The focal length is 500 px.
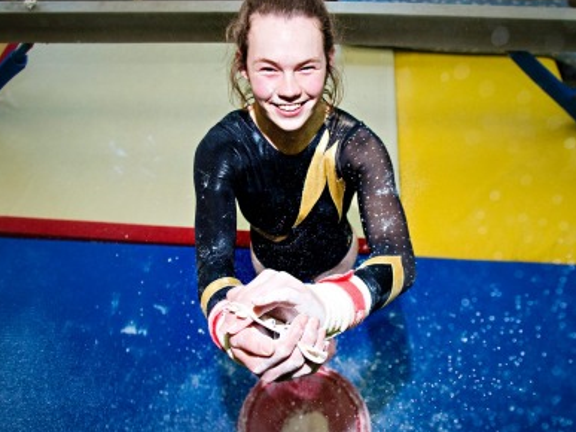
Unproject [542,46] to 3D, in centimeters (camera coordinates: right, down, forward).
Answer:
(109, -72, 215)

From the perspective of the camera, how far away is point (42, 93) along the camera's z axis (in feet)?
9.97

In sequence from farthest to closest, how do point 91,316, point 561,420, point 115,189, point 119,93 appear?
point 119,93 > point 115,189 > point 91,316 > point 561,420

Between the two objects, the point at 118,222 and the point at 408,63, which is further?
the point at 408,63

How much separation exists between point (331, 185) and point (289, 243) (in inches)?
10.3

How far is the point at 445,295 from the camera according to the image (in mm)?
2102

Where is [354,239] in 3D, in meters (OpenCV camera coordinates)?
(0.24, 0.08, 1.81)

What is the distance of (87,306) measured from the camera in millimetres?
2138

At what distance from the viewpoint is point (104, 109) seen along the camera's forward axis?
295cm

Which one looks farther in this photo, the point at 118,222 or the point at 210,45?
the point at 210,45

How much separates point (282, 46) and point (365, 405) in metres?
1.20

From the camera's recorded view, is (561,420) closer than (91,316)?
Yes

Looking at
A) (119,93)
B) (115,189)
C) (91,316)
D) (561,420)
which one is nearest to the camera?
(561,420)

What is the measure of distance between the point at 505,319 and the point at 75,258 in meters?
1.88

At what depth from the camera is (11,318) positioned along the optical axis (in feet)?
6.99

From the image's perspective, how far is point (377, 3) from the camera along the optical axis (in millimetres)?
2038

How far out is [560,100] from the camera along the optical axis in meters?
2.55

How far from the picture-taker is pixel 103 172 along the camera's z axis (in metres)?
2.64

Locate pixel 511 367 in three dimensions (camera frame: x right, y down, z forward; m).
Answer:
(0.85, 0.58, 1.90)

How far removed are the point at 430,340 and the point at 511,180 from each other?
1011mm

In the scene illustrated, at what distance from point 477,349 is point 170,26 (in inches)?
71.0

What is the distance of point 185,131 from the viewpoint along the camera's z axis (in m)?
2.81

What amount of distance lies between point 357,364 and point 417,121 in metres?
1.45
